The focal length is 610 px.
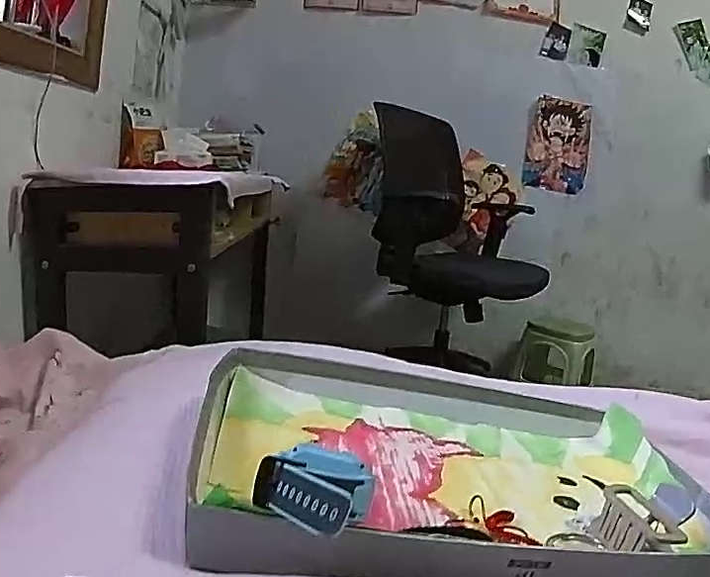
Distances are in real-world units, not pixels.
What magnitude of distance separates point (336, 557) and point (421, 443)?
0.642ft

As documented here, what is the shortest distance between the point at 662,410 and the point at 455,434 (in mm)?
329

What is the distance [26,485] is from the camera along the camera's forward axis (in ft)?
1.04

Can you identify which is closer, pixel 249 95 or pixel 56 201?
pixel 56 201

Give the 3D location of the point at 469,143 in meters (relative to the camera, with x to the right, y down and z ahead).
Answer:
(0.412, -0.545, 2.185)

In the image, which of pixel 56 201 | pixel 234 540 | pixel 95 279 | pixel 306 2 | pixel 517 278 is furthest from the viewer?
pixel 306 2

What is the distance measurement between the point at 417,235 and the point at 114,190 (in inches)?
44.16

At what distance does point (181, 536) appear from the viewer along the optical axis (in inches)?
10.59

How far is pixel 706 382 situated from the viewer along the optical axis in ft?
7.69

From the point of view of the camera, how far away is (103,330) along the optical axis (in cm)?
138.2

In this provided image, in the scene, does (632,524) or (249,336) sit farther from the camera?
(249,336)

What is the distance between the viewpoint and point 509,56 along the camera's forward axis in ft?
6.99

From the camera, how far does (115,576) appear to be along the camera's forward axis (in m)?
0.23

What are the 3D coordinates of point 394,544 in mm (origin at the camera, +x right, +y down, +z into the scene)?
(17, 111, 249)

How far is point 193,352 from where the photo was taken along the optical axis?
0.68 metres

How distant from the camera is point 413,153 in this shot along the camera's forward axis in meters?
1.92

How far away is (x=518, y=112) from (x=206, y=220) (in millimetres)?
1507

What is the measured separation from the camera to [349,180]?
7.207 feet

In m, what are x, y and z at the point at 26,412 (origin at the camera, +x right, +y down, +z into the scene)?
(-0.414, 0.138, 0.676)

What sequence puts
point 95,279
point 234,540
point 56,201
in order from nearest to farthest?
point 234,540 < point 56,201 < point 95,279

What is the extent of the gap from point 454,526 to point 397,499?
0.126 feet

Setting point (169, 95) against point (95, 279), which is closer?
point (95, 279)

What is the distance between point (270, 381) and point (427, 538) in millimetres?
249
